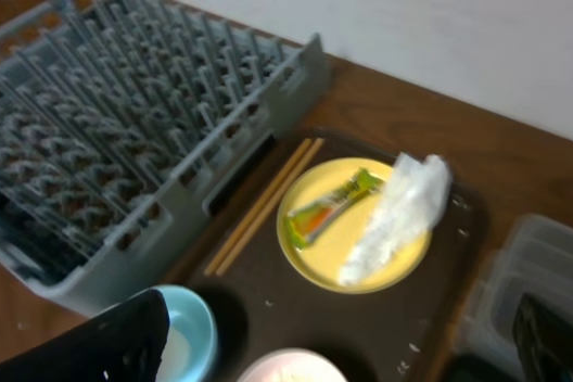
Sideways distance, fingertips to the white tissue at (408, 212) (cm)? right: 8.5 centimetres
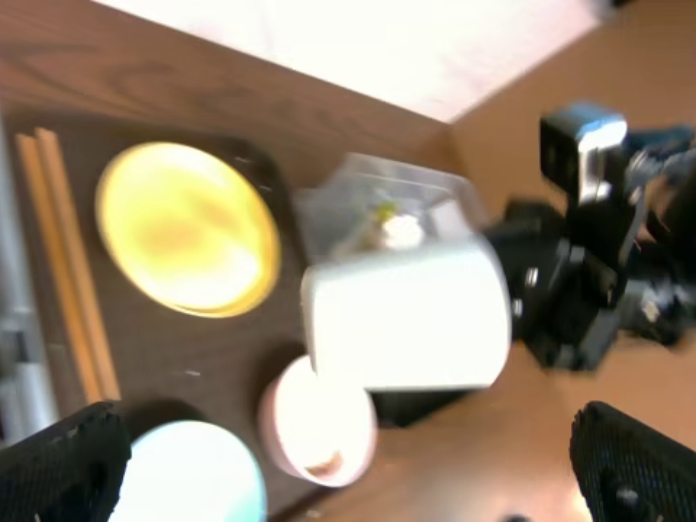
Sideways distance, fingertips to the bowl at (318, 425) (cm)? left: 2.6 centimetres
